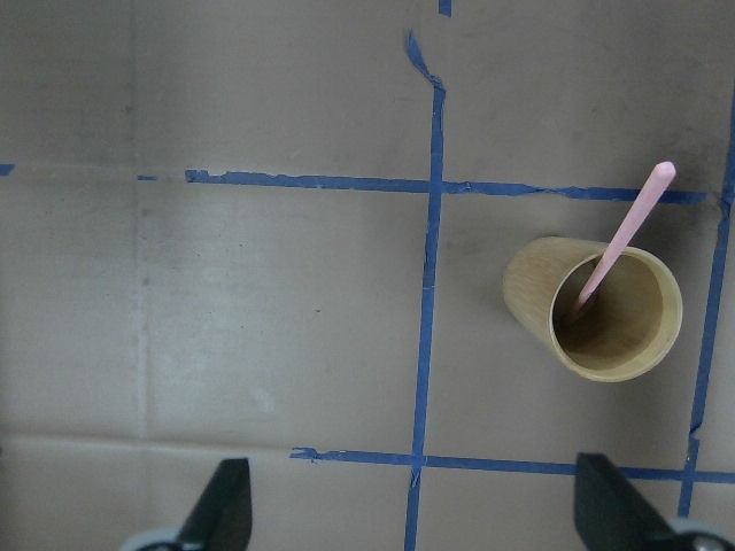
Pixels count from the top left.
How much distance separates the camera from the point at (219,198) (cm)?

45 cm

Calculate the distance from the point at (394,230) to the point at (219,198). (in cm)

15 cm

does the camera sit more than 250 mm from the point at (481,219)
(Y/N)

Y

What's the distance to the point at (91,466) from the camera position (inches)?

19 in

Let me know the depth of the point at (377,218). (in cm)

44 cm

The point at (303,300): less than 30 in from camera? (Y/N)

Y

